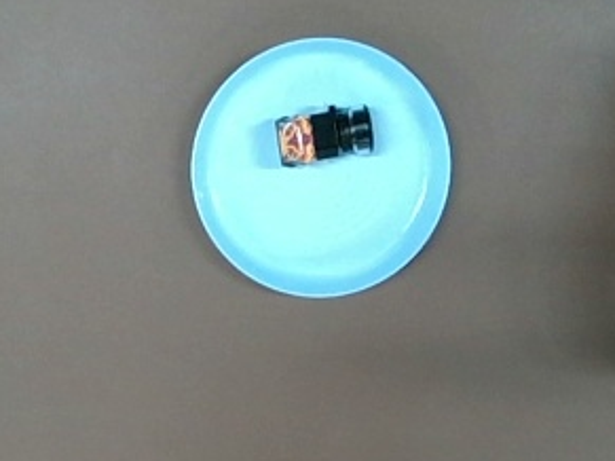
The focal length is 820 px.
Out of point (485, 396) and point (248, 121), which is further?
point (485, 396)

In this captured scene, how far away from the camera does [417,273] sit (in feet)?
2.065

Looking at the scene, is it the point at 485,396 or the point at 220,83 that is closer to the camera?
the point at 220,83

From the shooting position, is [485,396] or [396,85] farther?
[485,396]

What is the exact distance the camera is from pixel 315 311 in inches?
24.72

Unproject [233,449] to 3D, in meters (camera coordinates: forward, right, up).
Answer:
(0.637, -0.059, -0.173)

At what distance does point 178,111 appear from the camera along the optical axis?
0.605 meters

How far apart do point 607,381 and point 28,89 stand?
49.2 cm

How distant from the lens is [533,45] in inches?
24.19

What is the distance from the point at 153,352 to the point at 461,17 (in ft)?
1.103

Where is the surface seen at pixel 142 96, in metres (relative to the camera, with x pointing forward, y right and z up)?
(0.602, -0.122, 0.099)

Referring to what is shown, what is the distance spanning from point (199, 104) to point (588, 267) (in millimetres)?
315

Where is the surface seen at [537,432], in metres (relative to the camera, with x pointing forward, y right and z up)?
(0.649, 0.178, -0.158)

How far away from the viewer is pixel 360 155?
609 millimetres

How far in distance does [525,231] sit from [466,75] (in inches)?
4.88

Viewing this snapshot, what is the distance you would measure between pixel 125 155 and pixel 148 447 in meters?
0.229

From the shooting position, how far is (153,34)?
597 millimetres

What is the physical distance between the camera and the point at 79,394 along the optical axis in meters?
0.624

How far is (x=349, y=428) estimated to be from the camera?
640 mm

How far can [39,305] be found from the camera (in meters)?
0.615

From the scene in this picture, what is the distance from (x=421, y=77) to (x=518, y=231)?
0.136 metres
